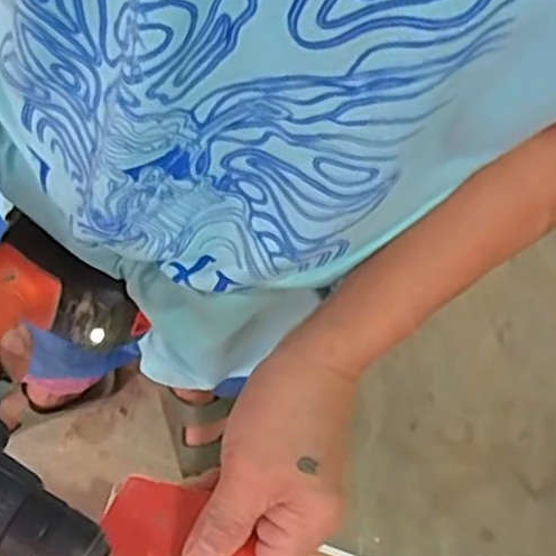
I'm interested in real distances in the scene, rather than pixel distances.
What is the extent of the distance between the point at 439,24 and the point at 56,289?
317mm

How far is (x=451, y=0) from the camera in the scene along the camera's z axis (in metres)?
0.23

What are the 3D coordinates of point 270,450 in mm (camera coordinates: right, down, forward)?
(-5, 82, 377)

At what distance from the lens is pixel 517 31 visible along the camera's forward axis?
0.26m

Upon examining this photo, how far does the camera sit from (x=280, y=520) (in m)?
0.38

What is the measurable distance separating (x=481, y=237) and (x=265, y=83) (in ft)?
0.56

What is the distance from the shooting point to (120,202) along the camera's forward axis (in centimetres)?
35.2

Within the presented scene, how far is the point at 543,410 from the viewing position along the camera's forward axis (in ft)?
4.78

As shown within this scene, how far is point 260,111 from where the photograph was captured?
30.9 centimetres

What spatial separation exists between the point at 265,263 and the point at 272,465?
95 mm

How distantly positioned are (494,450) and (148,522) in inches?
43.74

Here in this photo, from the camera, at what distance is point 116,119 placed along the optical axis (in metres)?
0.30

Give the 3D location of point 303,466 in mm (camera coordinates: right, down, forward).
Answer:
(11, 90, 382)

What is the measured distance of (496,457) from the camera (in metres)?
1.42

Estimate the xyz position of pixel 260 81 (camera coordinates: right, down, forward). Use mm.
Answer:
(-8, -72, 295)

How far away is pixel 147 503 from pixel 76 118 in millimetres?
209

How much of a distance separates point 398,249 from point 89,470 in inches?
38.82

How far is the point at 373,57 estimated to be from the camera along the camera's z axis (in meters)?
0.26
